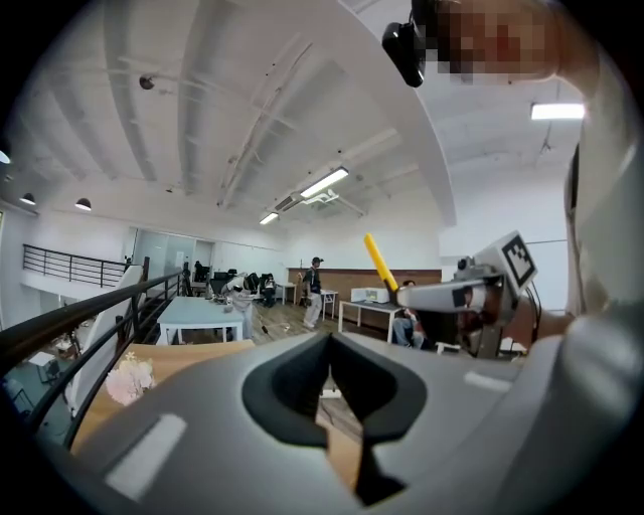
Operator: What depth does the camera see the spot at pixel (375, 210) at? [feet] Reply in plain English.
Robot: Close to 11.6 ft.
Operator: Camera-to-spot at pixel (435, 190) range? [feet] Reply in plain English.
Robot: Close to 4.3 ft.
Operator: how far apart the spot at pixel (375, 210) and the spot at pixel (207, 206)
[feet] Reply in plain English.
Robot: Estimated: 18.0 ft.
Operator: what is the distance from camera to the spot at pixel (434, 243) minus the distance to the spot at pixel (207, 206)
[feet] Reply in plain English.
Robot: Around -6.0 ft, I think.
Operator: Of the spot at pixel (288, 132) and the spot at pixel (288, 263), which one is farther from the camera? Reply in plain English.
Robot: The spot at pixel (288, 263) is farther.
